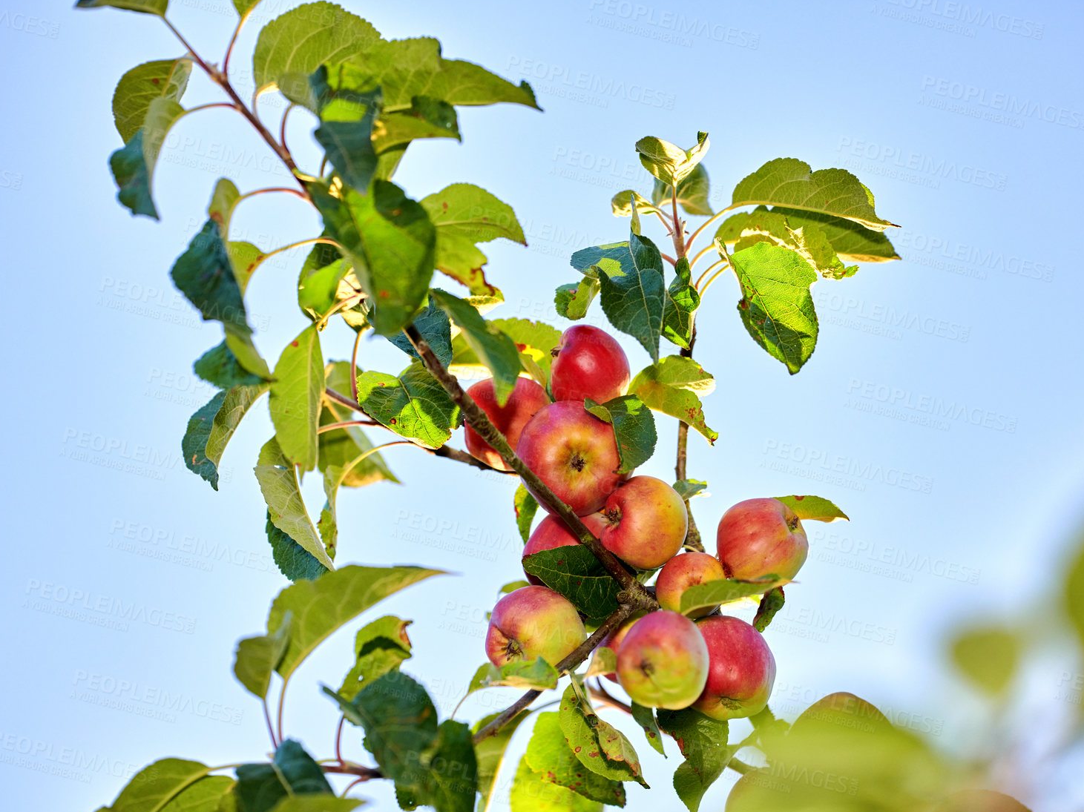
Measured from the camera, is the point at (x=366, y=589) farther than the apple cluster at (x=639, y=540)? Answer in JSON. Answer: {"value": false}
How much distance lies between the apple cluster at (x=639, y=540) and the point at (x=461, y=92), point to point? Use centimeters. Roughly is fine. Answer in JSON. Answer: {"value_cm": 25}
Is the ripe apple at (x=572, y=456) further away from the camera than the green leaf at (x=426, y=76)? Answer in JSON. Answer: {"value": true}
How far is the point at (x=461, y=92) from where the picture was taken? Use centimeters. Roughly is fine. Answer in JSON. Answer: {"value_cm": 42}
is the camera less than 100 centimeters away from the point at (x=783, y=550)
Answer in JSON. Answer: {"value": true}
